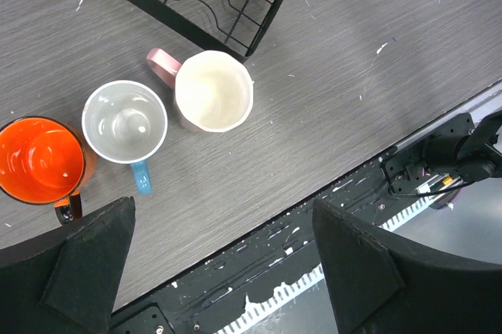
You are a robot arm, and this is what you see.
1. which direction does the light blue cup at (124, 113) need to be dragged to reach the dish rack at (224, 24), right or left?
right
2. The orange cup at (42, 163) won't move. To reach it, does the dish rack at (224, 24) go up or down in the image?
down
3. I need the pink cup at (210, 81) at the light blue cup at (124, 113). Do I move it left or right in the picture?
left
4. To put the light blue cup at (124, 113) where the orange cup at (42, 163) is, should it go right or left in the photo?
left
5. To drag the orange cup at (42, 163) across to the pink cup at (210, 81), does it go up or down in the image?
up
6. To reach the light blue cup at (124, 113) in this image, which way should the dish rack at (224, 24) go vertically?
down
